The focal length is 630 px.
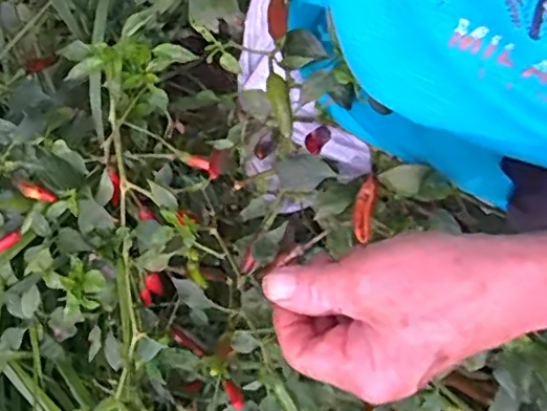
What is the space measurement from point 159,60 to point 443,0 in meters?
0.28

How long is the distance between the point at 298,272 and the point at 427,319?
57 millimetres

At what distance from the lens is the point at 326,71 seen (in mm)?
353

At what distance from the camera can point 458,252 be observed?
26.1cm

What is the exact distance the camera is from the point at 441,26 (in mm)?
271

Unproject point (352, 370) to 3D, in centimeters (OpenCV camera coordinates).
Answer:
(2.7, 6.2, 26.2)

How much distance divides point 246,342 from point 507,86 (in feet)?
0.82

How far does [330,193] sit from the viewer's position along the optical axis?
1.418ft

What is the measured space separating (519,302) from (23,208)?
0.37 metres

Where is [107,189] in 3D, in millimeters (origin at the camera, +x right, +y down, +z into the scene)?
(-138, -13, 507)

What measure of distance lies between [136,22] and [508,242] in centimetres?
31.9

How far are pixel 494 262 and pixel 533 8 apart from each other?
9.2cm

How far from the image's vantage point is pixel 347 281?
0.27 m

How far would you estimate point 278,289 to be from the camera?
0.29m

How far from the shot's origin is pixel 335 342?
0.886 feet

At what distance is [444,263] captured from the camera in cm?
25.9

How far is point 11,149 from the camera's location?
44.8cm

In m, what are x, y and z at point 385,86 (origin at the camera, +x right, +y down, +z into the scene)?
(0.048, -0.055, 0.301)
